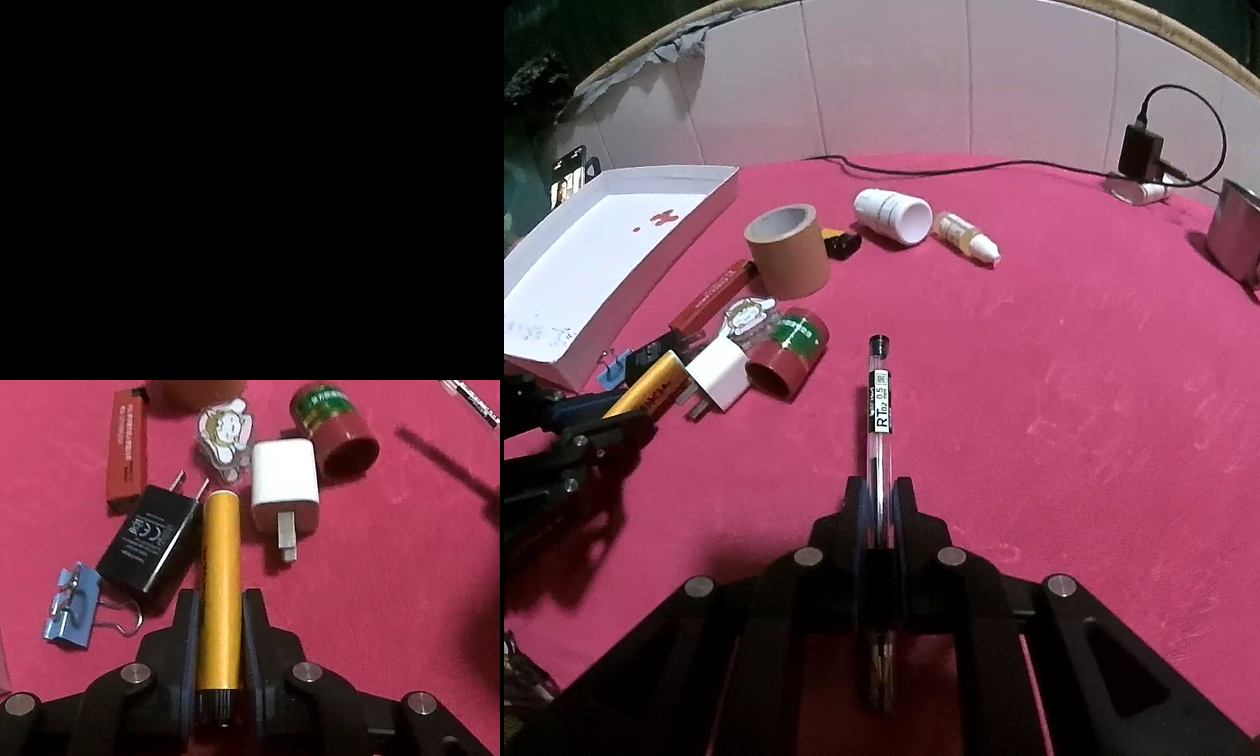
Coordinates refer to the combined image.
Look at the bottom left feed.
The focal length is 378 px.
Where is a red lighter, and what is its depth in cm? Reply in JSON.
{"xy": [125, 442], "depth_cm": 18.2}
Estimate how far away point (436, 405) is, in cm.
18.2
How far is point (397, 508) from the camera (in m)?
0.153
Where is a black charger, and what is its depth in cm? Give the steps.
Pixel: (154, 538)
Opposite edges: (126, 593), (187, 496)
Span in the image = sqrt((187 - 126)^2 + (593 - 496)^2) = 115 px
Actual span ≈ 4.4 cm
Depth = focal length * actual span / span in the image = 378 * 4.4 / 115 = 14.5 cm
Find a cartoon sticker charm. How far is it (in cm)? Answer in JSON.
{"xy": [226, 432], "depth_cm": 17.2}
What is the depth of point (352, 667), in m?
0.121
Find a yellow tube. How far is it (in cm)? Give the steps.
Pixel: (218, 582)
Opposite edges: (202, 609), (242, 609)
Span in the image = 242 - 202 = 40 px
Actual span ≈ 1.2 cm
Depth = focal length * actual span / span in the image = 378 * 1.2 / 40 = 11.3 cm
